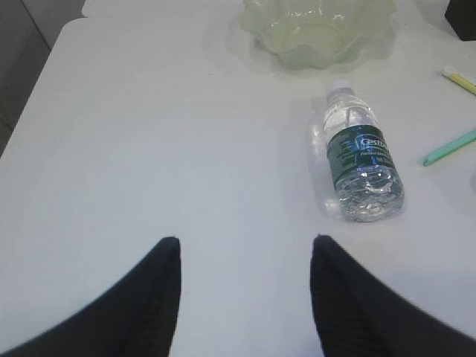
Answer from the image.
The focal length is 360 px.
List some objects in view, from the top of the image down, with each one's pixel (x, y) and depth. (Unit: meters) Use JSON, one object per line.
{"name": "black box", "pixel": [460, 14], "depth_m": 0.540}
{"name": "pale green glass bowl", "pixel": [318, 33], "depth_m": 0.579}
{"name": "yellow stick", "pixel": [464, 80], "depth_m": 0.477}
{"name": "teal stick", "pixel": [466, 139], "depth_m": 0.415}
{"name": "clear plastic water bottle", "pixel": [368, 187], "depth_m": 0.337}

